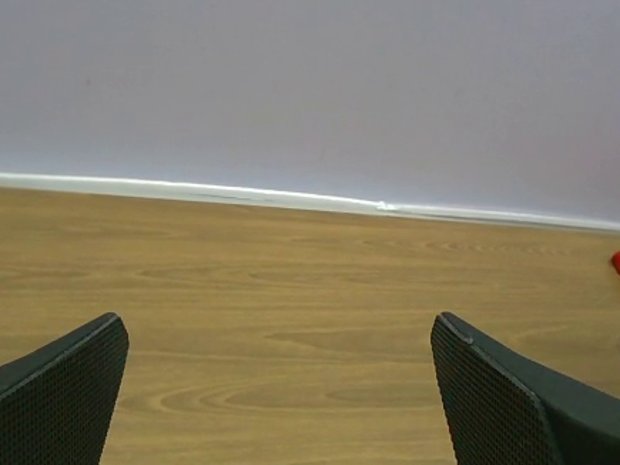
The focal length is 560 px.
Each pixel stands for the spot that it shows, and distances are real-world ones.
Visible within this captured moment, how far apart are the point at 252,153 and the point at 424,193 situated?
0.27 m

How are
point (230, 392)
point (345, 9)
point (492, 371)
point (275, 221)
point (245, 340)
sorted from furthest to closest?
point (275, 221) → point (345, 9) → point (245, 340) → point (230, 392) → point (492, 371)

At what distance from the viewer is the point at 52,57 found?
0.62 m

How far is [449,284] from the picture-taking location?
2.305 ft

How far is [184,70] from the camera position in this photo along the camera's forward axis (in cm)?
66.2

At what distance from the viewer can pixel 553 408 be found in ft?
0.27

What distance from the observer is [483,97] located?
0.76 metres

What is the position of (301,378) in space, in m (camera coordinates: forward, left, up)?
(0.531, 0.008, -0.141)

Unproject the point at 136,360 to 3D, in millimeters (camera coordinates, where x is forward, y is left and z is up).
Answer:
(505, 160, -117)

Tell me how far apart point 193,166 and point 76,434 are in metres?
0.65

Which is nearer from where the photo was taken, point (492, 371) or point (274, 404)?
point (492, 371)

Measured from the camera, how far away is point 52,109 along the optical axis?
25.93 inches

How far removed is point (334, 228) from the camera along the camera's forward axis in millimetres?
745

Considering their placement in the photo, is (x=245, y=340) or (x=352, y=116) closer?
(x=245, y=340)

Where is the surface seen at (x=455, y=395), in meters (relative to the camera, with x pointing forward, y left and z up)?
(0.130, -0.034, -0.038)

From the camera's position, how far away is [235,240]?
2.225 feet

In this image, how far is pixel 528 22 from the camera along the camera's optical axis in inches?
27.75

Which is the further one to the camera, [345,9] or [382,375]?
[345,9]

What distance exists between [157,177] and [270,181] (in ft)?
0.50

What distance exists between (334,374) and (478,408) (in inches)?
17.47

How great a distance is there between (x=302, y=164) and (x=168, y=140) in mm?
181

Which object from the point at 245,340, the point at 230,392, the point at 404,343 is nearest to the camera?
the point at 230,392

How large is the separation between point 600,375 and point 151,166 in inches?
23.65
